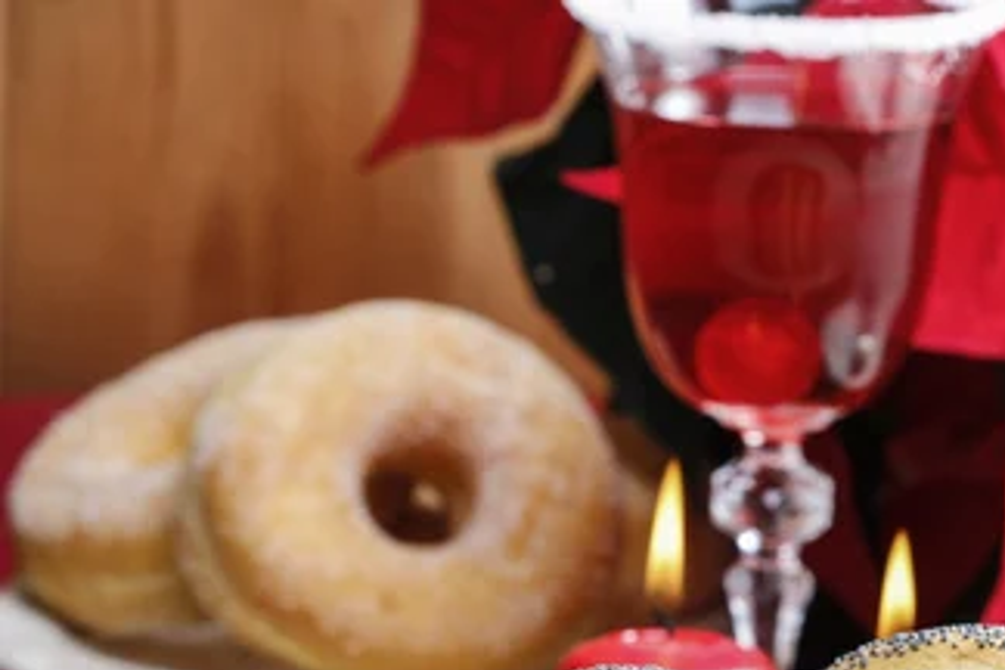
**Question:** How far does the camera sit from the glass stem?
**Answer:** 89.9 cm

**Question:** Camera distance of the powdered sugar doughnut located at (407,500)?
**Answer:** 101.1 cm

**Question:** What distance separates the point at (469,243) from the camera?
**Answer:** 124.3 cm

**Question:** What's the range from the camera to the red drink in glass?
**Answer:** 87.2 cm

